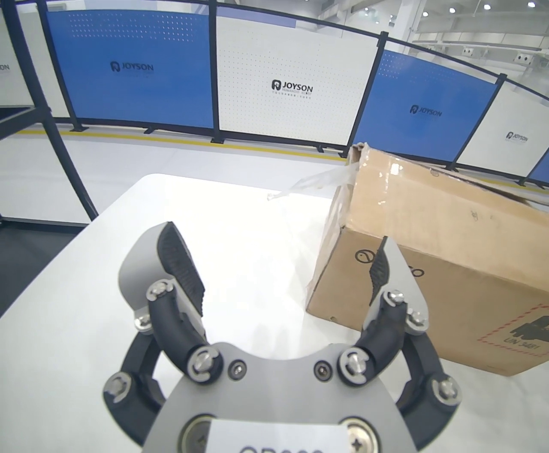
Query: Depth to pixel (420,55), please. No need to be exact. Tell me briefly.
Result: That's 183 centimetres.
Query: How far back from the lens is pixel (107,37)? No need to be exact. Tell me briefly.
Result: Depth: 147 centimetres.
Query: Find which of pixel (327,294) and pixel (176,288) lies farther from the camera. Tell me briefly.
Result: Pixel (327,294), by depth.
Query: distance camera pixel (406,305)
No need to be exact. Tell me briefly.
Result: The depth is 8 centimetres.
